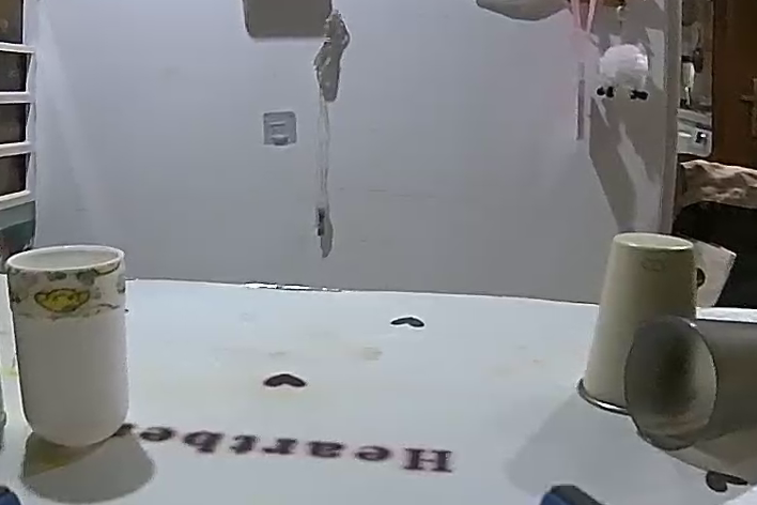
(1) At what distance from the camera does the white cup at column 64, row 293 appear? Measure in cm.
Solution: 37.8 cm
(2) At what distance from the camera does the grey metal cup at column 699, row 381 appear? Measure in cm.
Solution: 39.6 cm
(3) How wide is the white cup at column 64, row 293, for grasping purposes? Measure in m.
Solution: 0.057 m
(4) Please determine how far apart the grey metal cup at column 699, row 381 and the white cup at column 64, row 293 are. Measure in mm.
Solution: 339 mm
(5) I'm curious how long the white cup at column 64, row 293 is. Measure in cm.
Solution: 10.5 cm
